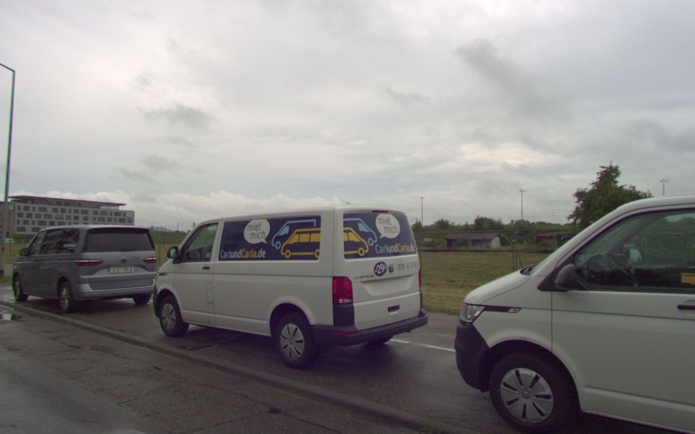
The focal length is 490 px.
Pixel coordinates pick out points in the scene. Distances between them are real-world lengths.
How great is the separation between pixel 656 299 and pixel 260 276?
14.3ft

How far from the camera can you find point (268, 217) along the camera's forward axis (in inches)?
256

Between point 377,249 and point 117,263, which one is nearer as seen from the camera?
point 377,249

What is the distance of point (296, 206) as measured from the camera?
616 centimetres

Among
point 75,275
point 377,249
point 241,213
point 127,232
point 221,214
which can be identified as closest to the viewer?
point 377,249

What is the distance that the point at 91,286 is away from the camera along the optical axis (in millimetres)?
10204

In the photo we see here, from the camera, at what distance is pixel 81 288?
33.1 ft

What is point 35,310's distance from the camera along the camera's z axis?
10.7 meters

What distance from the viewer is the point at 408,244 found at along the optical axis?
21.6ft

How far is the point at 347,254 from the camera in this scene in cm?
564

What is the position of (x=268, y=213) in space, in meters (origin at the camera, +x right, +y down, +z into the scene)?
(-1.05, -0.05, 6.48)

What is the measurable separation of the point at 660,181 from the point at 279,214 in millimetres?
4186

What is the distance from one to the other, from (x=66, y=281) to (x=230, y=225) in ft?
18.9

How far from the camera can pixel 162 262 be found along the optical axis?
26.6ft

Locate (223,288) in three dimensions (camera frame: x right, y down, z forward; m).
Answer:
(-1.74, 0.97, 6.81)

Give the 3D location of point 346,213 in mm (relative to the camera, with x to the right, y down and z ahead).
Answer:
(-16, -43, 5841)

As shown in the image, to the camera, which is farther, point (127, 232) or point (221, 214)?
point (127, 232)

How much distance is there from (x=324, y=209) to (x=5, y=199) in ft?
62.2

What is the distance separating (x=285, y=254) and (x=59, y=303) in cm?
723

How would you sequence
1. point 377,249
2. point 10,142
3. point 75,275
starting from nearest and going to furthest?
1. point 377,249
2. point 75,275
3. point 10,142

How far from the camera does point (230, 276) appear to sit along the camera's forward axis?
6773 millimetres

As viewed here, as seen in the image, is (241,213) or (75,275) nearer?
(241,213)

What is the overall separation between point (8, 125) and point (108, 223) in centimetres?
1259
